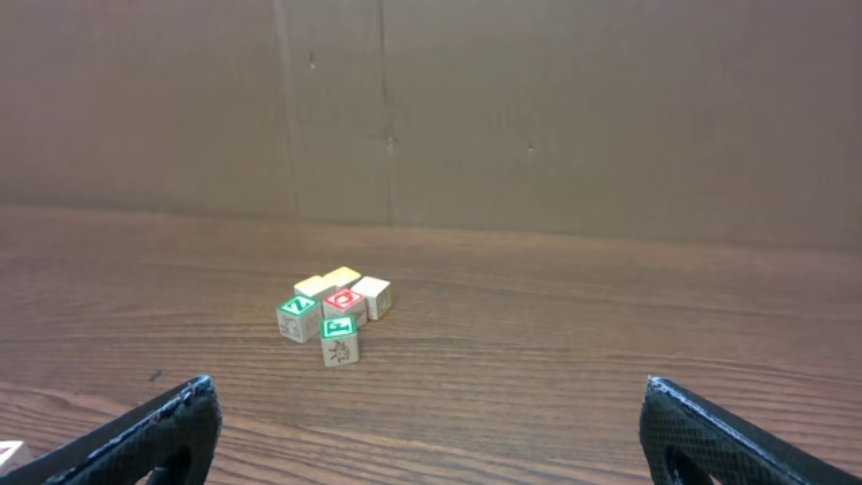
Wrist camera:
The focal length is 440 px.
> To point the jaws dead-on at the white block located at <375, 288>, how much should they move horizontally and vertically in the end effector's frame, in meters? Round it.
0.05 m to the left, 0.15 m down
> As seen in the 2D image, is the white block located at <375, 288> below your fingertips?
No
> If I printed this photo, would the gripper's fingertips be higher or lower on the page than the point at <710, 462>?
Higher
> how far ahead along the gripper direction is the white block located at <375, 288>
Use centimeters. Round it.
Approx. 30 cm
